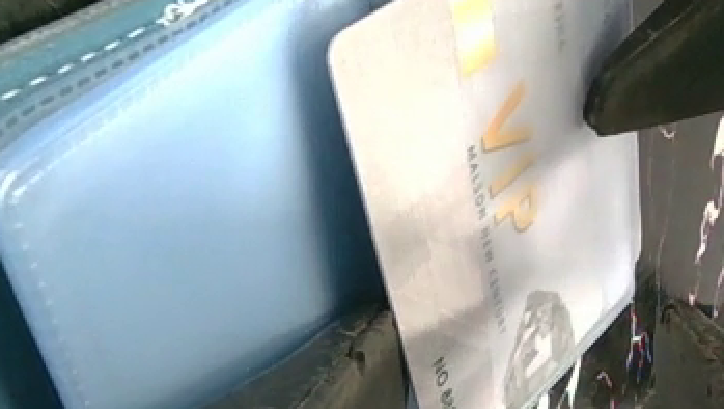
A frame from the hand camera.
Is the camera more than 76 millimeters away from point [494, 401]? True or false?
True.
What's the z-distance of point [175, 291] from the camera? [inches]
4.0
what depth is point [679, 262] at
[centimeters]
29.2
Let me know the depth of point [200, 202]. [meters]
0.102
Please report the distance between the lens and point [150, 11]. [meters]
0.097
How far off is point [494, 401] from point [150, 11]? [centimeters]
9.6
